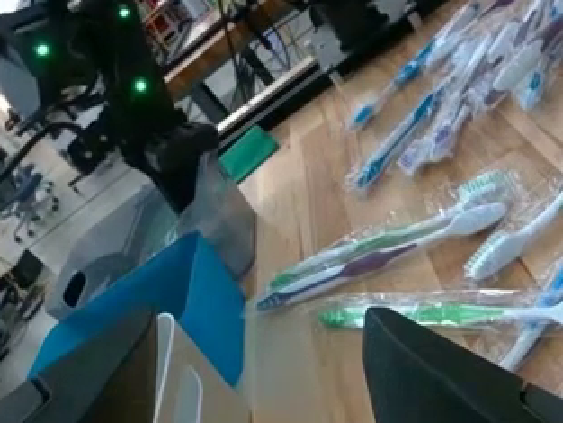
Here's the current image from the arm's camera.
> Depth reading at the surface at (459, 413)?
7.4 cm
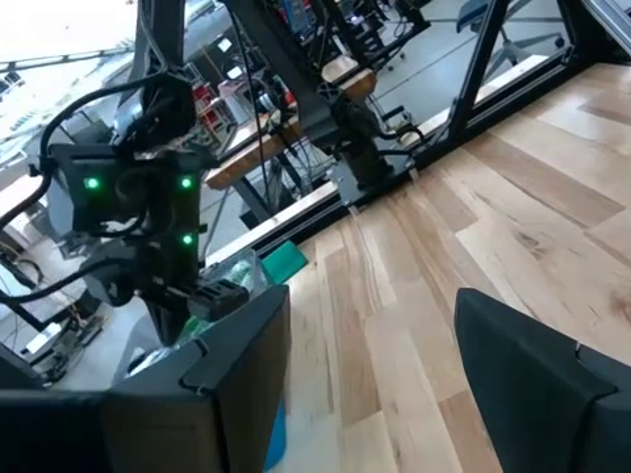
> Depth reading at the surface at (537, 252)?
38.1 cm
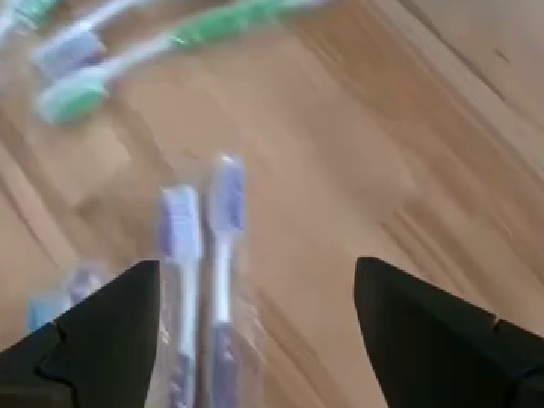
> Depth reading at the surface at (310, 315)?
19.1 cm
